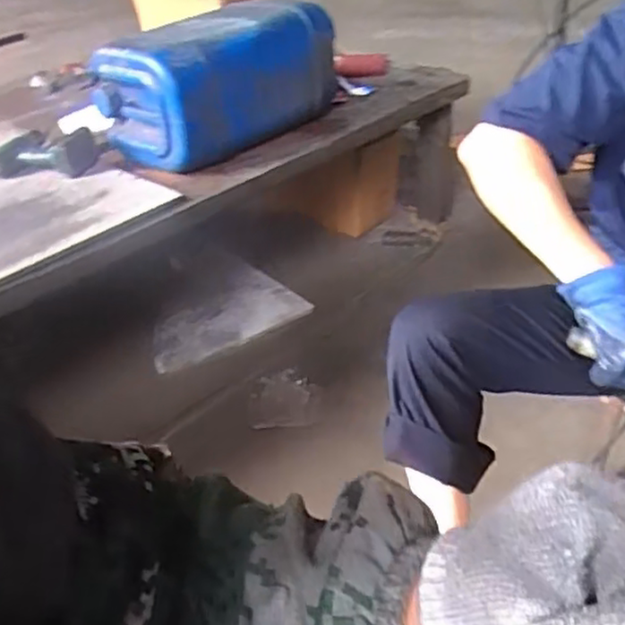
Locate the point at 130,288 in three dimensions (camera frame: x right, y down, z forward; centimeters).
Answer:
(-46.5, -6.1, 172.6)

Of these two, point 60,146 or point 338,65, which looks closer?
point 60,146

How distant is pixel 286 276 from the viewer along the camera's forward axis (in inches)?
71.83

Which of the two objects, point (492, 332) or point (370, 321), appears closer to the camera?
point (492, 332)

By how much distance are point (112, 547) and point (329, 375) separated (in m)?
1.11

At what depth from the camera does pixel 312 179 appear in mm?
1788

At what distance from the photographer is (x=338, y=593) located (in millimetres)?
261

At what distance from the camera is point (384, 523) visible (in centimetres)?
28.0

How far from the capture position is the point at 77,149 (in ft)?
4.40

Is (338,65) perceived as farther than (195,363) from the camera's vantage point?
Yes

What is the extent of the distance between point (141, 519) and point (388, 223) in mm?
1685

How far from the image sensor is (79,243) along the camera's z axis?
1.08 m

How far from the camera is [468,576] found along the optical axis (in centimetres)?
22.8

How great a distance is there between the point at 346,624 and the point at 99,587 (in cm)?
11.2

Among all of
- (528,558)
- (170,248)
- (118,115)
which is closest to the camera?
(528,558)

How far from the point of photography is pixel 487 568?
22.1 cm

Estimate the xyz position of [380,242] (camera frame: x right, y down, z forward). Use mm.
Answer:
(187, -197, 1918)

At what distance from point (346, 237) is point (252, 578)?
1.62 metres

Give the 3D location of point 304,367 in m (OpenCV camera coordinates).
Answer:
(-0.018, 0.117, 1.479)

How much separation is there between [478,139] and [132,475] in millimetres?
628

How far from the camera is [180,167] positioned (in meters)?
1.29

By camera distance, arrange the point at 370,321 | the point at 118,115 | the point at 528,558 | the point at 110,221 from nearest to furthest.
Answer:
the point at 528,558 → the point at 110,221 → the point at 118,115 → the point at 370,321

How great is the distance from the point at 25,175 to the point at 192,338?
51.9cm
